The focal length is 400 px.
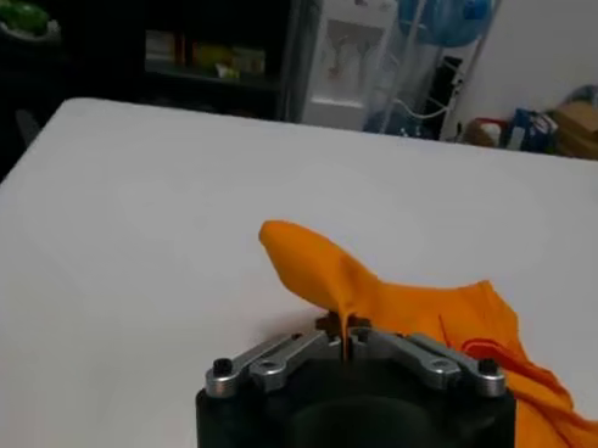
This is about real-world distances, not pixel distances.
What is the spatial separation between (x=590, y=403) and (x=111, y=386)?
1.199 feet

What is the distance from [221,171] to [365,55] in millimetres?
1341

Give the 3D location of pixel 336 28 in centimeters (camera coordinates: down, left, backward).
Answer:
(-74.5, -14.6, -152.1)

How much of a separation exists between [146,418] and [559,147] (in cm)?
253.1

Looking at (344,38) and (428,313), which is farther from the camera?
(344,38)

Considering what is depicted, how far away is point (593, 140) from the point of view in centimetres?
205.0

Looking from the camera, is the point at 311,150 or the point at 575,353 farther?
the point at 311,150

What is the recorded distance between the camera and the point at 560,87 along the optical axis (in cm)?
226.5

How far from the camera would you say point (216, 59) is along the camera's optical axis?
1744 mm

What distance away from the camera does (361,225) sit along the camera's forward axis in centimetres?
45.2

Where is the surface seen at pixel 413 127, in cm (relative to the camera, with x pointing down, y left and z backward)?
(-47.4, -56.3, -193.4)

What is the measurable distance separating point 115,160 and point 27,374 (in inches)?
10.49

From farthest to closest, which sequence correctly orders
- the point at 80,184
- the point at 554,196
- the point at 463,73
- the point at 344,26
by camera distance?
the point at 463,73
the point at 344,26
the point at 554,196
the point at 80,184

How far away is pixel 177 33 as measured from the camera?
1693mm

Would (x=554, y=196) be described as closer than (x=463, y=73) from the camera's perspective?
Yes

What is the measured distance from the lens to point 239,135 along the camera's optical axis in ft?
1.861

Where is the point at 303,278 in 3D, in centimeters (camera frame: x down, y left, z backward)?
(3.6, -0.4, -26.4)

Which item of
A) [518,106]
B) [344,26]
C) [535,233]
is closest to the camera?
[535,233]

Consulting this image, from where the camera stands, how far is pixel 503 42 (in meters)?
2.043

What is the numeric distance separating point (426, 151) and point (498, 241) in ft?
0.736

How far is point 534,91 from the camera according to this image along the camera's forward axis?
2258 mm

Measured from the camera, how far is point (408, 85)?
210.0 cm

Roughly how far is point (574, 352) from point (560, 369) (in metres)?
0.034
